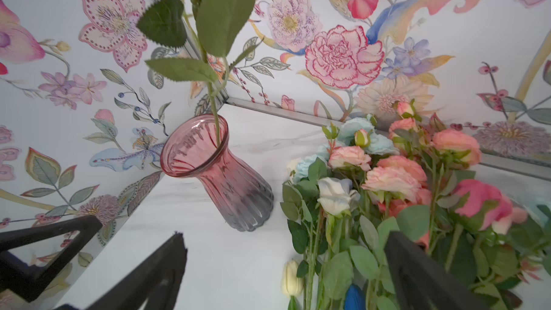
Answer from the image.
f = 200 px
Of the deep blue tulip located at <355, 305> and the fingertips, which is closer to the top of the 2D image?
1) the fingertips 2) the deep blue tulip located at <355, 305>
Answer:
1
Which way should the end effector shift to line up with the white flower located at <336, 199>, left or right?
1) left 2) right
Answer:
2
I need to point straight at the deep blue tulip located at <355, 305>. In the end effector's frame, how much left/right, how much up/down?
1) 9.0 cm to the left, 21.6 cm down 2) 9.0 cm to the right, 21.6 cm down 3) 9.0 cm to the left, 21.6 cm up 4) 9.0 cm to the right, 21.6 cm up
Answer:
2
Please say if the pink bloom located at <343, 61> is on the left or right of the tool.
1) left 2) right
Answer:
2
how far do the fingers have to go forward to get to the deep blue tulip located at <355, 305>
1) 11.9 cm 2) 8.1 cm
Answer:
2
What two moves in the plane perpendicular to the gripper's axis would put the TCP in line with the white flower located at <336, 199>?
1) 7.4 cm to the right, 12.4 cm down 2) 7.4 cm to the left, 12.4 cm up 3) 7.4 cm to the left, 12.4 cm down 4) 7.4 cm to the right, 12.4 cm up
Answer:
1
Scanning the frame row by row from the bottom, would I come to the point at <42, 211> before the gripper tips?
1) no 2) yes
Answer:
1
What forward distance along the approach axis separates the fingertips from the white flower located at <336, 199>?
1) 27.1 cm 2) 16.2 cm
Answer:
2
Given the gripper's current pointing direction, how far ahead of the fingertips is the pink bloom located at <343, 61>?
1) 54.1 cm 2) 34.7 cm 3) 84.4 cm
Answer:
2
